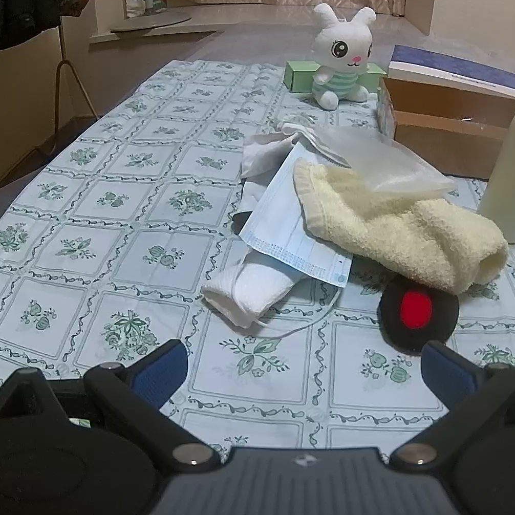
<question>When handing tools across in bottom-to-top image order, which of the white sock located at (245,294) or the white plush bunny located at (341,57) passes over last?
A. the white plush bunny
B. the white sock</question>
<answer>A</answer>
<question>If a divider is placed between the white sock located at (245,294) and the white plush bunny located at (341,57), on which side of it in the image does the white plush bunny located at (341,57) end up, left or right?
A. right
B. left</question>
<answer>A</answer>
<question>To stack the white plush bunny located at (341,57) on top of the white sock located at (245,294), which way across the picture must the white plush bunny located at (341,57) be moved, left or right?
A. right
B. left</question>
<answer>B</answer>
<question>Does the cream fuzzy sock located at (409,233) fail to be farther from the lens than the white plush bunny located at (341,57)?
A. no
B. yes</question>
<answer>B</answer>
